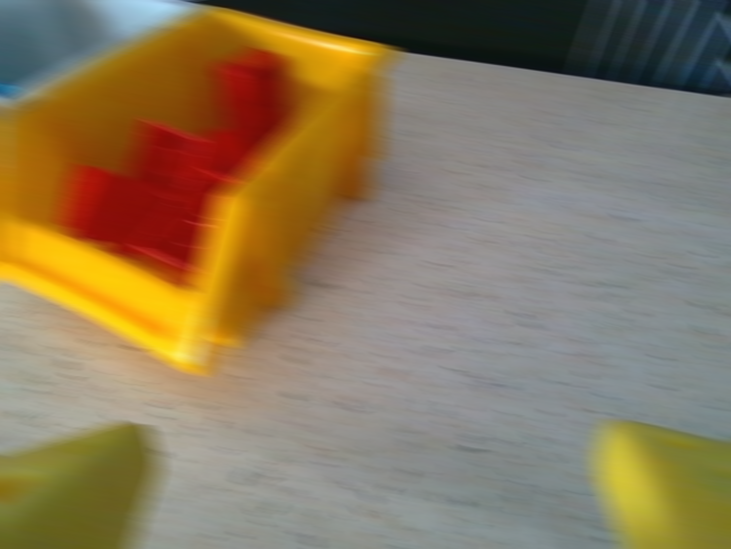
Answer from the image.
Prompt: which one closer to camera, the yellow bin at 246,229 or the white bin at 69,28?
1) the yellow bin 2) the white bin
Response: 1)

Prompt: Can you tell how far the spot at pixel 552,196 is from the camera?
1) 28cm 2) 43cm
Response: 1)

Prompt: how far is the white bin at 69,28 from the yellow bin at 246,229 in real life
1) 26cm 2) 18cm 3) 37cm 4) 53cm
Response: 1)

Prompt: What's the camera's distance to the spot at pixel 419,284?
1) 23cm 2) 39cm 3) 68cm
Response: 1)

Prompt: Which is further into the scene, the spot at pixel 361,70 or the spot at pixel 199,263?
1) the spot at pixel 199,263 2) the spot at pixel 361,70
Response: 2)

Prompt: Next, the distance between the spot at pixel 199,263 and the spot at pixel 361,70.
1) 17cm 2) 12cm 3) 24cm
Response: 2)

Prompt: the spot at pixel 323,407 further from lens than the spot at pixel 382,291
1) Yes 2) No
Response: 2)

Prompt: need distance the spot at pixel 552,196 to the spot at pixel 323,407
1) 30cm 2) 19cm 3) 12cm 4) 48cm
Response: 2)

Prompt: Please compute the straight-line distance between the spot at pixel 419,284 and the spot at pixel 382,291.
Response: 2cm

